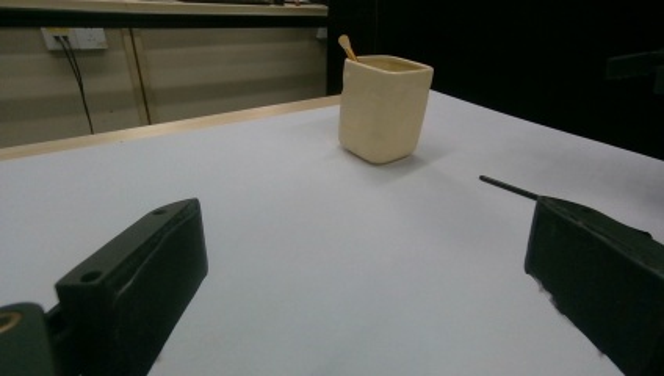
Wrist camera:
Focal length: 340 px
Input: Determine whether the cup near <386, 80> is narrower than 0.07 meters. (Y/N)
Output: N
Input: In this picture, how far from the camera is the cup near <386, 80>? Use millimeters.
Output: About 353 millimeters.
